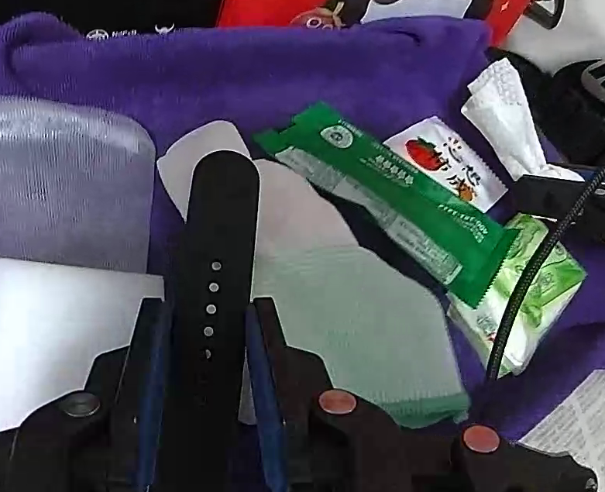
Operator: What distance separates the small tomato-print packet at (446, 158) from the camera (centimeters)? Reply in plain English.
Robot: As far as I can tell, the small tomato-print packet at (446, 158) is 25.5 cm from the camera.
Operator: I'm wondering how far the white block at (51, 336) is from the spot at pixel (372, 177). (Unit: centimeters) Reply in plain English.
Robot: Measured in 3D, the distance from the spot at pixel (372, 177) to the white block at (51, 336) is 15.2 cm.
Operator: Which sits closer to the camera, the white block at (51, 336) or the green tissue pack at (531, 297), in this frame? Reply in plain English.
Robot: In this photo, of the white block at (51, 336) and the green tissue pack at (531, 297), the one closer to the camera is the white block.
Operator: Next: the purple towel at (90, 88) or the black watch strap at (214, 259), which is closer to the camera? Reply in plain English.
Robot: In this photo, of the purple towel at (90, 88) and the black watch strap at (214, 259), the one closer to the camera is the black watch strap.
